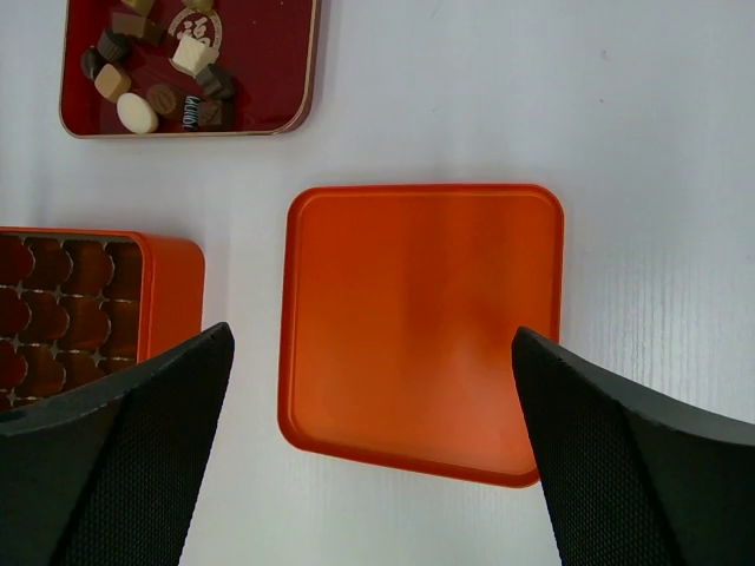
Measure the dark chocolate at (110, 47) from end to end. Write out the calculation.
Physical size ≈ 2.4 cm
Opposite edges: (103, 55), (123, 35)
Size in the image = √((123 - 103)² + (55 - 35)²) = 28 px
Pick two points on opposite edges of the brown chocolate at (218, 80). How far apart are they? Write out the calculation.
Physical size ≈ 2.4 cm
Opposite edges: (205, 94), (227, 73)
Size in the image = √((227 - 205)² + (94 - 73)²) = 30 px
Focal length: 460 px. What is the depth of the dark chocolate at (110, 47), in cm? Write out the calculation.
Depth = focal length × physical size / size in the image = 460 × 2.4 / 28 = 39.4 cm
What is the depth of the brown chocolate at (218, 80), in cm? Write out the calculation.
Depth = focal length × physical size / size in the image = 460 × 2.4 / 30 = 36.8 cm
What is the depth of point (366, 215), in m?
0.321
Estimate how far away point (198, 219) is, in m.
0.367
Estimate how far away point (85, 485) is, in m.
0.076
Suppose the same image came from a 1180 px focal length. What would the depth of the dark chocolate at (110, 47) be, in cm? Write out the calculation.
Depth = focal length × physical size / size in the image = 1180 × 2.4 / 28 = 101.1 cm
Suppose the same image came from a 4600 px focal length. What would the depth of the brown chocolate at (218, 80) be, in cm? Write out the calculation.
Depth = focal length × physical size / size in the image = 4600 × 2.4 / 30 = 368.0 cm
